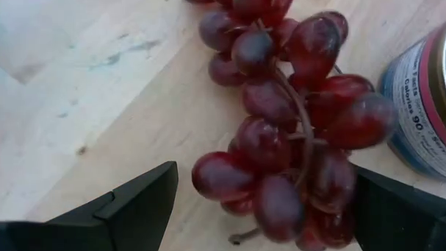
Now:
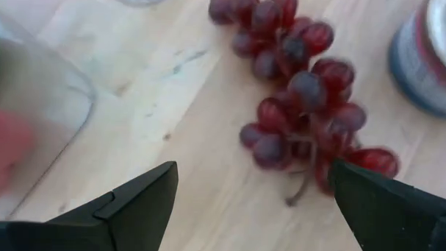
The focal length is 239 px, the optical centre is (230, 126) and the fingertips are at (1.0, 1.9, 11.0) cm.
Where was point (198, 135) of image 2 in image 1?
[128, 153]
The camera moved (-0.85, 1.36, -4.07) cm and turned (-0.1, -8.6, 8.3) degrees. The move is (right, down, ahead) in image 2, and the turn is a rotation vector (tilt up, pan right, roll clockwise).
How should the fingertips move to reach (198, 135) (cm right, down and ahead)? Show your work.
Same point in image 1: (128, 153)
Lens distortion: small
Without the rotation = (128, 153) rotated by (0.1, 8.6, -8.3) degrees = (173, 162)
Disparity in y = 162 - 135 = 27 px
Pixels from centre = 162 - 126 = 36 px
Depth = (focal length * move down - pixels from centre * move ahead) / disparity = (239 * 1.36 - 36 * (-4.07)) / 27 = (325.04 - (-146.52)) / 27 = 471.56 / 27 = 17.5 cm
Right of the camera = (x - centre x) * depth / focal length = (198 - 230) * 17.5 / 239 = -2.3 cm
Down from the camera = (y - centre y) * depth / focal length = (135 - 126) * 17.5 / 239 = 0.7 cm
Offset = (right, down, depth) - fingertips = (-2.3, 0.7, 17.5) - (1.0, 1.9, 11.0) = (-3.3, -1.2, 6.5) cm
Is that point where the fingertips would close? no
